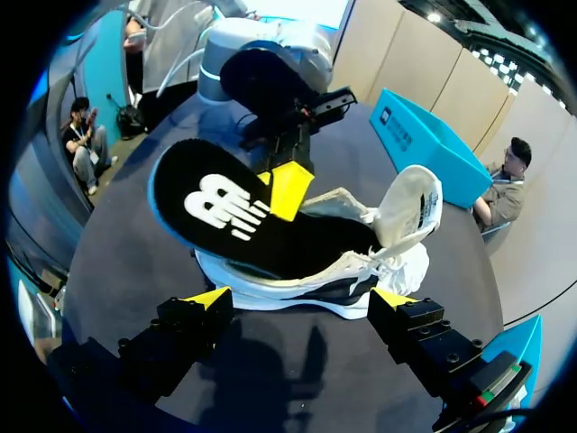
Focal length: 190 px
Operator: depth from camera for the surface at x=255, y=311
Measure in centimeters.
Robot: around 19.3 centimeters
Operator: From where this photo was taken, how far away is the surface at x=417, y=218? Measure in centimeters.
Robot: around 12.7 centimeters
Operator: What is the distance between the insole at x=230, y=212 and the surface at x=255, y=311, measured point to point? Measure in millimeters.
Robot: around 141 millimeters
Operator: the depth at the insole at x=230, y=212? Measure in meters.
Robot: around 0.102 meters
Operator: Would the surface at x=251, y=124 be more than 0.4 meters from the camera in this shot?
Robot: nope
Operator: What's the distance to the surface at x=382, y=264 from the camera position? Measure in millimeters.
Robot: around 164 millimeters
